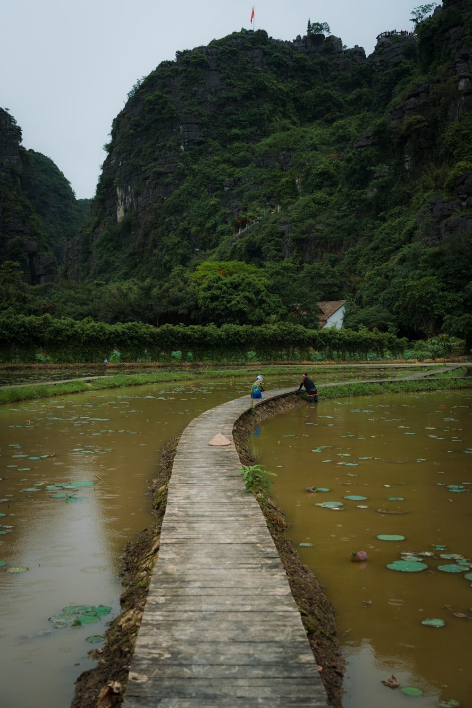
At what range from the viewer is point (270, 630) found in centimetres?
317

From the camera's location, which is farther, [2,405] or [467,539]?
[2,405]

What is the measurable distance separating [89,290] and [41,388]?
121 feet

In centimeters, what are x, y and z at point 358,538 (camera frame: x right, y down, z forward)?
(116, 175, 542)

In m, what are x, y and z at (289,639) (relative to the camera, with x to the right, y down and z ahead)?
(0.29, 1.54, 3.08)

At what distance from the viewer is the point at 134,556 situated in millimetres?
4938

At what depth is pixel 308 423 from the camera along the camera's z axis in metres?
12.8

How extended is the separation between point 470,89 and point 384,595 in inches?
2431

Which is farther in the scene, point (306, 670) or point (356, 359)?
point (356, 359)

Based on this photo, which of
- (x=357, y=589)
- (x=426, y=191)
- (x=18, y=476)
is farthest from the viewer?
(x=426, y=191)

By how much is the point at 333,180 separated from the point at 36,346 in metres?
54.0

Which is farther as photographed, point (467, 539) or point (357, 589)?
point (467, 539)

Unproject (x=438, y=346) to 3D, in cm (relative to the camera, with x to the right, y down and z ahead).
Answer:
(1273, -49, 3591)

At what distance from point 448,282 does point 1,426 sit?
4165cm

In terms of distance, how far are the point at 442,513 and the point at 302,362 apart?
91.1 feet

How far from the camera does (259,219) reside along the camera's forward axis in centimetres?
7775

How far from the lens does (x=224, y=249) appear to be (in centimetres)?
7550

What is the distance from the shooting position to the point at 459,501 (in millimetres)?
6539

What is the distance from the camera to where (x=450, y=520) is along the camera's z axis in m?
5.87

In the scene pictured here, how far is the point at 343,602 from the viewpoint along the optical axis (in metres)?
4.20

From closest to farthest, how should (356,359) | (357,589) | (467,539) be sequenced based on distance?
(357,589) → (467,539) → (356,359)

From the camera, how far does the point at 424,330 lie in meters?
46.8

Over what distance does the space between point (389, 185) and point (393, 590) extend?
207 ft
